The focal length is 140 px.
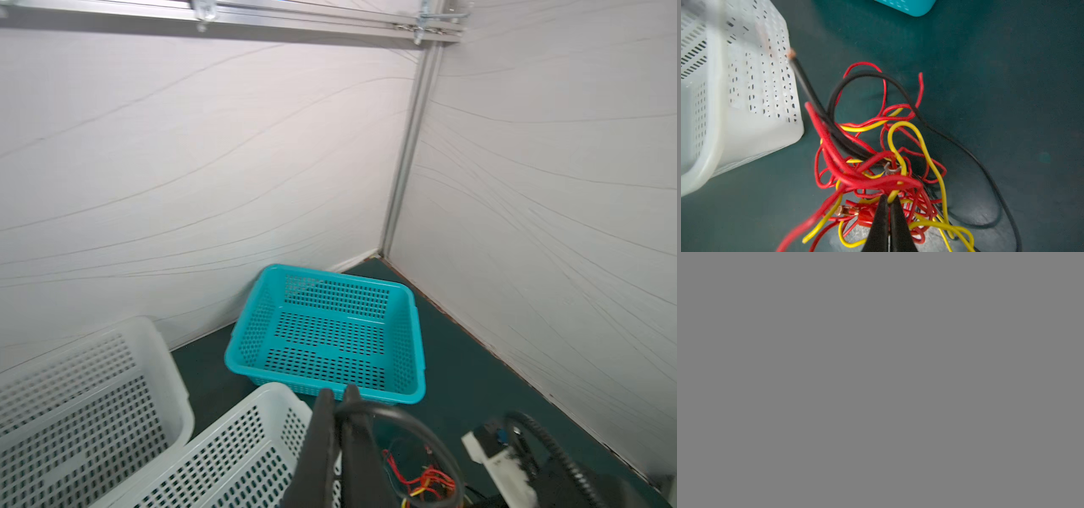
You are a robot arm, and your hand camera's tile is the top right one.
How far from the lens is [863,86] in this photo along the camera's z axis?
188 millimetres

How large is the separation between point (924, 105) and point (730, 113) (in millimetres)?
171

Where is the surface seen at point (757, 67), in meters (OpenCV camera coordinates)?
(-0.131, -0.052, 0.142)

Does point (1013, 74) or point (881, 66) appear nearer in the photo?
point (1013, 74)

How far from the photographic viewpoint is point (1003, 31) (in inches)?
5.80

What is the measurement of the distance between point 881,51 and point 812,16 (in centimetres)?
14.4

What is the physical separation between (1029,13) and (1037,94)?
0.264 feet

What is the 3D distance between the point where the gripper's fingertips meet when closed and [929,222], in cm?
3.5

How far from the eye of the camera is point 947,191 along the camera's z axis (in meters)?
0.144

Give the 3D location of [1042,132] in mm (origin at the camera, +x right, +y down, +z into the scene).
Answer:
(140, 8, 128)

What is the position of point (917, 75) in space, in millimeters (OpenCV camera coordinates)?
(36, -52, 168)

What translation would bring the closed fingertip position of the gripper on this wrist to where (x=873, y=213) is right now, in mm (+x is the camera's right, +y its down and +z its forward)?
(-11, 13, 11)

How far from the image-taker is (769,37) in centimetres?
17.2

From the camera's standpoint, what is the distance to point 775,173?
0.702ft

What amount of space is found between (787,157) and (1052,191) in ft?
1.002

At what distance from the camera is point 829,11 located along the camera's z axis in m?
0.222

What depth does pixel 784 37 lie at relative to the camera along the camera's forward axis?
20.6 centimetres

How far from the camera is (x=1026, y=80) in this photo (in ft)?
0.446

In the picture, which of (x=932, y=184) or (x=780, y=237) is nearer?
(x=932, y=184)

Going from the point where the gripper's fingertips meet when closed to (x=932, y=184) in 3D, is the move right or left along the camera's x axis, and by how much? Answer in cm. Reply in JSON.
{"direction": "right", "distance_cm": 4.6}

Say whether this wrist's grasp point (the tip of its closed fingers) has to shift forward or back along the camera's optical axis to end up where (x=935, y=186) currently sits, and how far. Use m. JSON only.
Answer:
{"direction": "forward", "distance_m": 0.051}

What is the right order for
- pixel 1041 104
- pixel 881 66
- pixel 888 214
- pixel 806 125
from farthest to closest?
pixel 806 125, pixel 881 66, pixel 1041 104, pixel 888 214

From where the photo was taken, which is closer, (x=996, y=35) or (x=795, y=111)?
(x=996, y=35)

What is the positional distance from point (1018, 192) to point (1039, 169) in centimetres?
2.6

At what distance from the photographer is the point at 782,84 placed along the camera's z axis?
0.175 metres

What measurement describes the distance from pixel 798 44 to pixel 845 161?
240mm

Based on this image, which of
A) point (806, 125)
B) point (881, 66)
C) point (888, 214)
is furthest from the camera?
point (806, 125)
